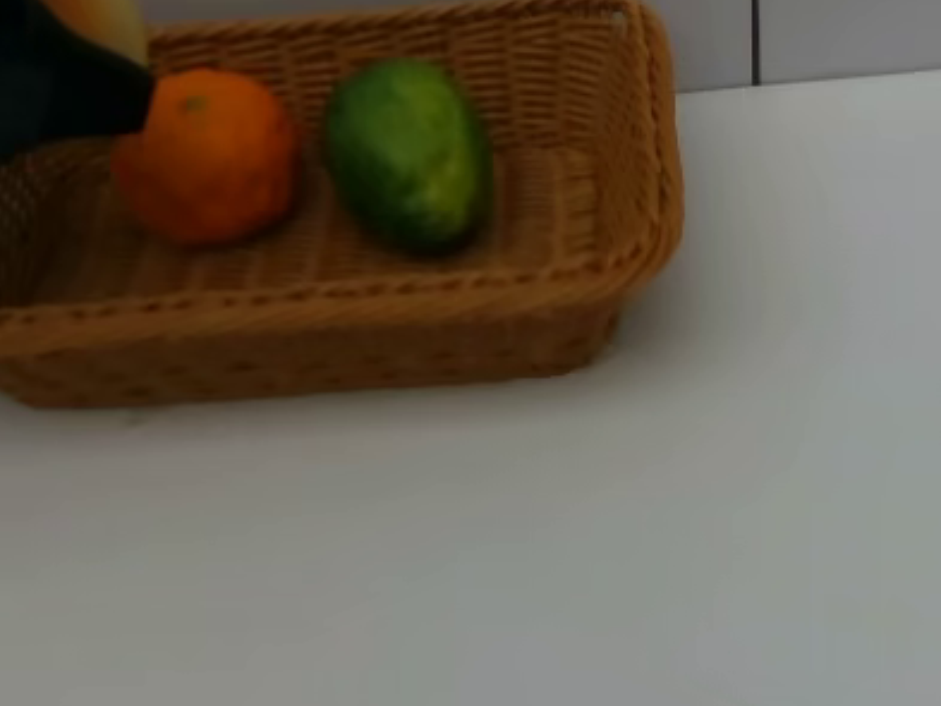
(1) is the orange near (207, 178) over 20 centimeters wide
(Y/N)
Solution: N.
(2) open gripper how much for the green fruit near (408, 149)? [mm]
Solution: ~65 millimeters.
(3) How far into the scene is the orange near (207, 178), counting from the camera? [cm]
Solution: ~57.1 centimeters.
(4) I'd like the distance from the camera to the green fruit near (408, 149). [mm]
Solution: ~556 millimeters.
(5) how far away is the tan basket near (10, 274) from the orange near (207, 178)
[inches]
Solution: ~3.6 inches.
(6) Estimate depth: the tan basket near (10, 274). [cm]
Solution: ~58.6 centimeters.
